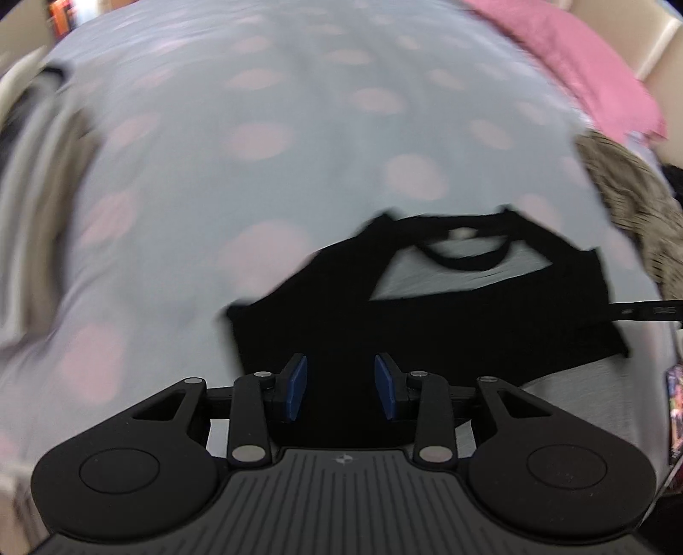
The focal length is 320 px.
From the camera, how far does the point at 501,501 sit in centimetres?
4.3

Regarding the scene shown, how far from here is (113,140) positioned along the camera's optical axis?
29.2 centimetres

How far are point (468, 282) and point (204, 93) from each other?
0.402 metres

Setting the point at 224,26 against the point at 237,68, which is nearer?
the point at 237,68

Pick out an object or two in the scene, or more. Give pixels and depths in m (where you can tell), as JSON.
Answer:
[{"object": "striped garment", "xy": [632, 214]}, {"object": "pink pillow", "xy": [568, 64], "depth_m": 0.551}]

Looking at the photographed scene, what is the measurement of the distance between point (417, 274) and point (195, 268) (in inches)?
7.31

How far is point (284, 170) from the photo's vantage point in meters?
0.298

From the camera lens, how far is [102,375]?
192 millimetres

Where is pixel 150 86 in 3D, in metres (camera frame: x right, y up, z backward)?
(-0.297, 0.303, -0.345)

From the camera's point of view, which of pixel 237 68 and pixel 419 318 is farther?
pixel 237 68

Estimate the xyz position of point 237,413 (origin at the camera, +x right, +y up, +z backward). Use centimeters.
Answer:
(-2.9, -3.4, -7.6)

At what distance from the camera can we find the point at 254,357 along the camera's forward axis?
0.708 feet

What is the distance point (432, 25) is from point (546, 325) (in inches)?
31.04

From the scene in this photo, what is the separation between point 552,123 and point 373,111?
393mm

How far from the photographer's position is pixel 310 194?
0.951 ft

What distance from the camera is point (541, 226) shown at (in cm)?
32.2

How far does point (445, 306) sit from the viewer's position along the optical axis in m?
0.253

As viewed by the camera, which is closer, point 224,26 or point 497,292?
point 497,292
